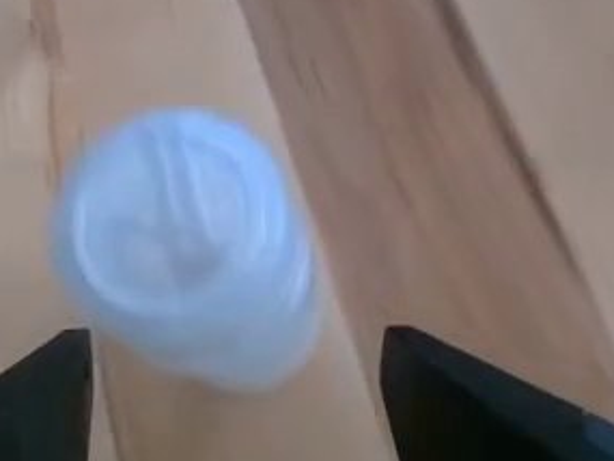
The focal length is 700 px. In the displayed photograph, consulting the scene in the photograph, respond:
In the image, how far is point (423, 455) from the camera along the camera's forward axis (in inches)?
3.76

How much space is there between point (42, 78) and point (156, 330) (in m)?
0.103

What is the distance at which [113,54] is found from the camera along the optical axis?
0.531 ft

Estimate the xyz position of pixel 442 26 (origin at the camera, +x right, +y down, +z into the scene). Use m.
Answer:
(0.028, -0.044, 0.157)

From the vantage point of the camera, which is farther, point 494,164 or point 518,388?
point 494,164

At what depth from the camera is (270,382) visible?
0.449ft

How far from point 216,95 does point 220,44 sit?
0.043 ft

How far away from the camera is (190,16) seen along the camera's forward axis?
16.3 centimetres

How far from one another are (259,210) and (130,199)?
0.016 metres

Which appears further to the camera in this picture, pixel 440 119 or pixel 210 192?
pixel 440 119

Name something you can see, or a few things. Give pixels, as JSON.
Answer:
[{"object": "white-capped clear plastic vial", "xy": [186, 272]}]

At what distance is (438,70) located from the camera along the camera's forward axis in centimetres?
15.4

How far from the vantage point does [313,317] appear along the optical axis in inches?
5.53

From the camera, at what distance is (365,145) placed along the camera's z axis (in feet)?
0.494

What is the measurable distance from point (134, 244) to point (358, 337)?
0.066 m

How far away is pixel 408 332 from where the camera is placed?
107 millimetres

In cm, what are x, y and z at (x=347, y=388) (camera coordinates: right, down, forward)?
(0.7, 3.0, 13.6)

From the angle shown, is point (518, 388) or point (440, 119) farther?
point (440, 119)
